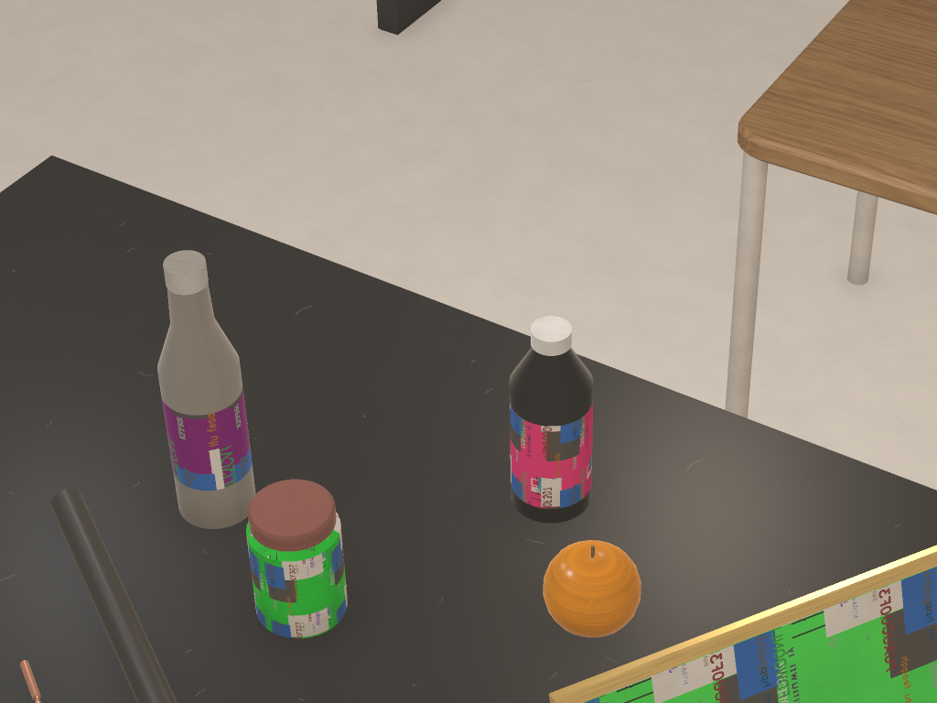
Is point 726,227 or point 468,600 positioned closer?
point 468,600

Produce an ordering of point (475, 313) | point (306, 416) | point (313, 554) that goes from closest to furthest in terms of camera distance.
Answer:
1. point (313, 554)
2. point (306, 416)
3. point (475, 313)

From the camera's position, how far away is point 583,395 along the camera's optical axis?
1513mm

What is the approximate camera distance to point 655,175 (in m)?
3.032

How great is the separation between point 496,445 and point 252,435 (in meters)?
0.196

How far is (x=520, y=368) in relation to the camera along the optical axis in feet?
4.983

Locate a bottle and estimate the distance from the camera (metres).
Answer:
(203,403), 1.502 metres

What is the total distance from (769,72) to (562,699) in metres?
2.217

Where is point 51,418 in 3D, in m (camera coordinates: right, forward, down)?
(-0.338, 1.685, 0.055)

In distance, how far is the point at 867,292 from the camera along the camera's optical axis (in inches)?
110.45

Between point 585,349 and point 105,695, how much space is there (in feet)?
4.452

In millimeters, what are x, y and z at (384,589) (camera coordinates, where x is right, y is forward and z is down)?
(-62, 1529, 175)

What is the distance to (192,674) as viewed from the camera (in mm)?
1469

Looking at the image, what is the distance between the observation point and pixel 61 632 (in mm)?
1502

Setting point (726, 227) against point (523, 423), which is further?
point (726, 227)

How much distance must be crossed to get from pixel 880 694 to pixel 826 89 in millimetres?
1220

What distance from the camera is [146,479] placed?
5.338ft

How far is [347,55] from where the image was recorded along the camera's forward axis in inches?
130.36
